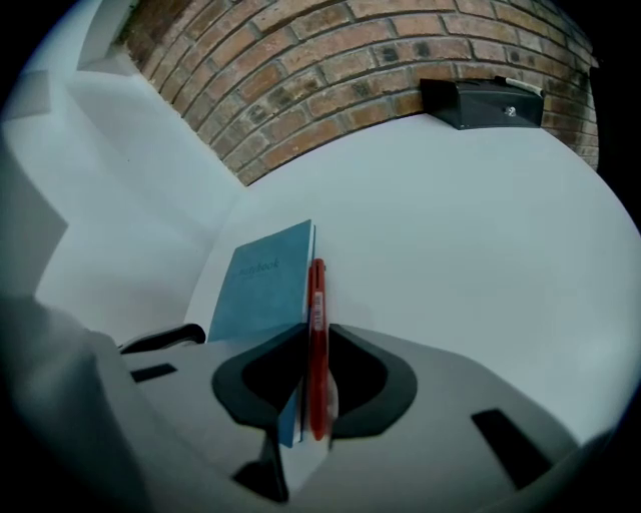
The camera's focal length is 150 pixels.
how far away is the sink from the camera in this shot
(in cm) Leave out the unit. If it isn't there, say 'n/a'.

n/a

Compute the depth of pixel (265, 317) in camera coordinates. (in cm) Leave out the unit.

13.4

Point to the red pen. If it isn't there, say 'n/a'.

(317, 290)

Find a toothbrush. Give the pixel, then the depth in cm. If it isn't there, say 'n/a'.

n/a

